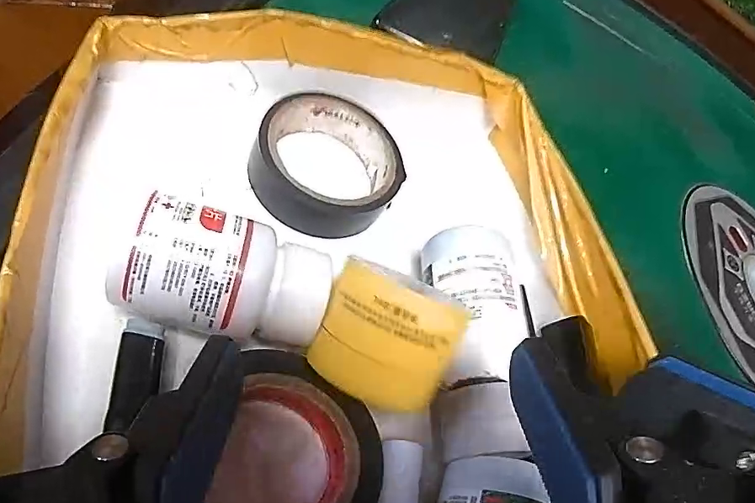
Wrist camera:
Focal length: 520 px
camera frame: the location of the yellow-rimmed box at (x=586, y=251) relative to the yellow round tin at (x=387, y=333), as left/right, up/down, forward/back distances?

right 76mm; up 18mm; forward 45mm

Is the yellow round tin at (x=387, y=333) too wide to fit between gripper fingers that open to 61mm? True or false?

false

